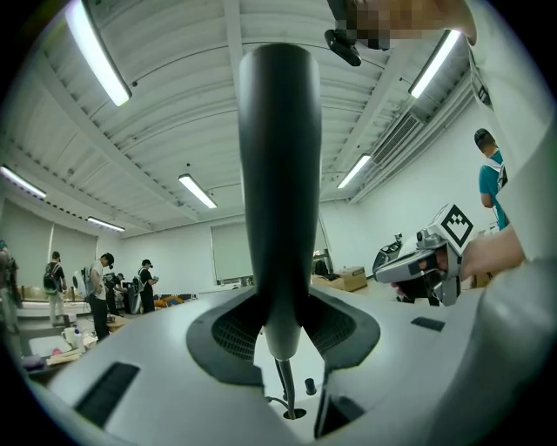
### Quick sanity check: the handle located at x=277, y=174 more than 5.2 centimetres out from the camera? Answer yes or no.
No

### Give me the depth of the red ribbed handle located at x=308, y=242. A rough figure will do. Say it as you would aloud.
Not in view

